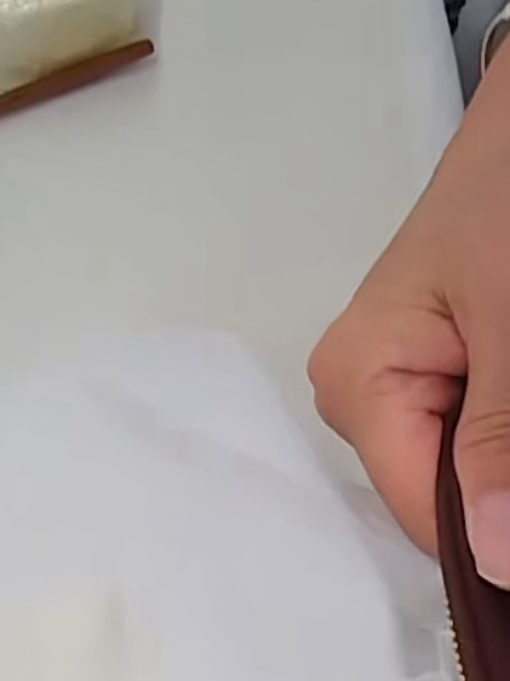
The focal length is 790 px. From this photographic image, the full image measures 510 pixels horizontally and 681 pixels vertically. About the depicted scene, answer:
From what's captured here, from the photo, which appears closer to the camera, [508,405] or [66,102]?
[508,405]

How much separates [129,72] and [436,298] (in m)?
0.232

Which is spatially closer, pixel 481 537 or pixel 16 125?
pixel 481 537

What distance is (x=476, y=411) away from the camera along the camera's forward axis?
15.5 cm

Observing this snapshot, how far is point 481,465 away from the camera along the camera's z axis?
0.151 metres

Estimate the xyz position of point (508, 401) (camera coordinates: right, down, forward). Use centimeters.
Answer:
(4.9, 1.2, 15.1)

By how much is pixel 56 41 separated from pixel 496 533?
27.2cm

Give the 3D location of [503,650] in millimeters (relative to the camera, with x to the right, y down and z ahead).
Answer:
(45, 57, 143)

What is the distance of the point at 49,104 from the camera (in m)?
0.343

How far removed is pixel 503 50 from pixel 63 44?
0.601 feet

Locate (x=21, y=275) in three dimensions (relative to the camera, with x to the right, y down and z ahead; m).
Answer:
(-0.117, -0.032, 0.393)

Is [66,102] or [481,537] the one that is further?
[66,102]

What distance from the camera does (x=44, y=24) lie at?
12.56 inches

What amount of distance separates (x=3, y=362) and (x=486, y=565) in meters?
0.314

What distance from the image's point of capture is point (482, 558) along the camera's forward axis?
14.5 cm

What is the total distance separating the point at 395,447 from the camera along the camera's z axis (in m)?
0.165

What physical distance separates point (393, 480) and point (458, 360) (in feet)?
0.096

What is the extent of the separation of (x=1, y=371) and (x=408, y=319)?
0.947 ft

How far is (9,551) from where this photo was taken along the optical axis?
0.402 meters

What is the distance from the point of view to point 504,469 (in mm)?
149

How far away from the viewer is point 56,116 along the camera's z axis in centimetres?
34.9
